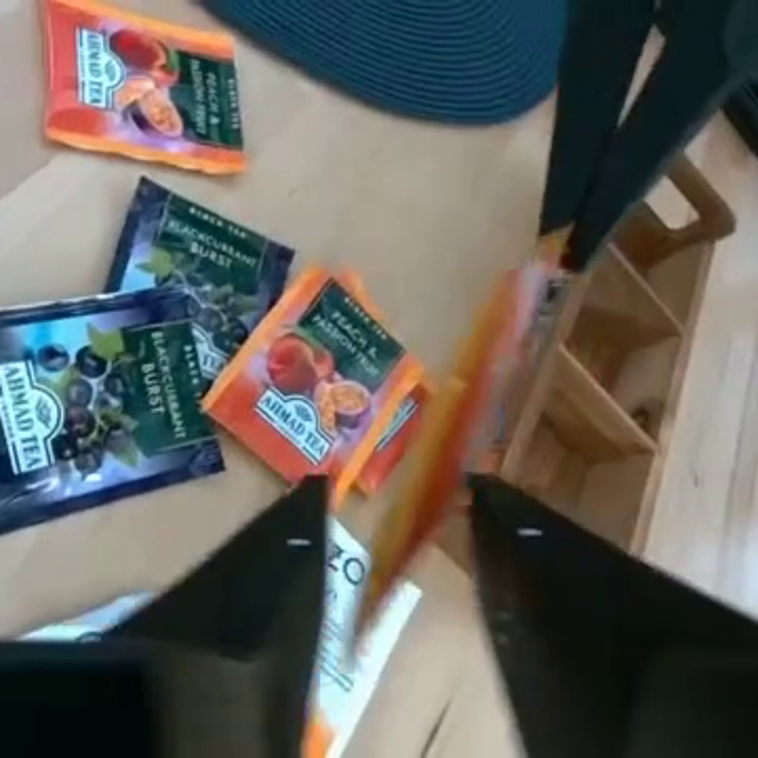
Input: Estimate depth: the orange-red packet @ column 144, row 97. No need to be exact.
Output: I'd say 26cm.
Input: Any idea how wide the orange peach tea packet @ column 316, row 380 is? No need to be exact.
Output: I'd put it at 7cm.
Input: Which is nearest the camera out of the orange peach tea packet @ column 316, row 380 and the dark woven disc?
Output: The orange peach tea packet is the nearer one.
